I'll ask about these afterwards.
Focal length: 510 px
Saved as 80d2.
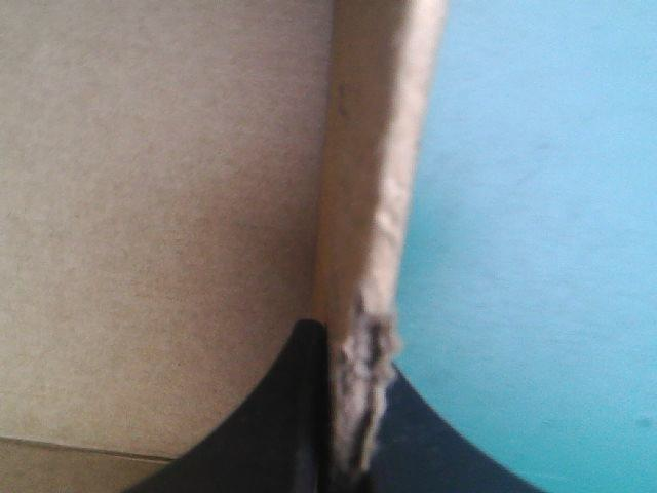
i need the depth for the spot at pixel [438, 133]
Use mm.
Approximately 174mm.
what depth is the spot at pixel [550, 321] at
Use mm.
Depth: 186mm.
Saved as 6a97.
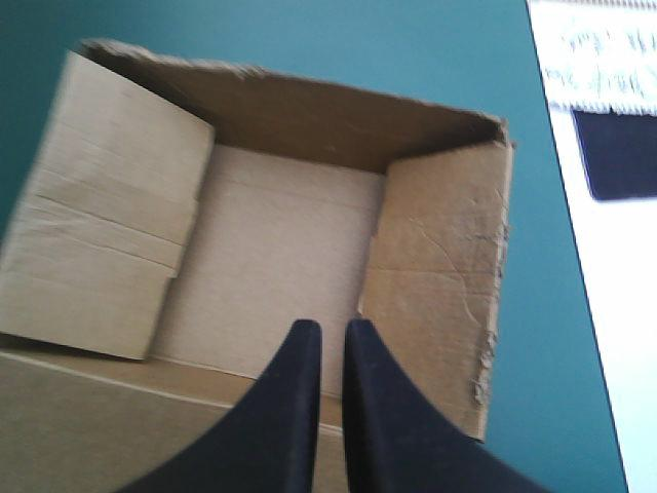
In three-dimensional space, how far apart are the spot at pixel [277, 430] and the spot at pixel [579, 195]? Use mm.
405mm or so.
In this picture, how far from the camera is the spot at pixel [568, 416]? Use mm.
The depth is 367mm.
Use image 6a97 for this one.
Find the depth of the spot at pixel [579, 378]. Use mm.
374mm or so.
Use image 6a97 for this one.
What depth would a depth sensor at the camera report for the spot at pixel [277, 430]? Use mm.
74mm or so.
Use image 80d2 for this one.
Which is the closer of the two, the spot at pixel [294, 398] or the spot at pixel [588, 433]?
Should be the spot at pixel [294, 398].
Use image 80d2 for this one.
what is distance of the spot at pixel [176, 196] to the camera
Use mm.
Maybe 175mm.
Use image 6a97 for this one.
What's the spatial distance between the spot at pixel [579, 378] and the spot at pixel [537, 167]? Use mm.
Just about 166mm.
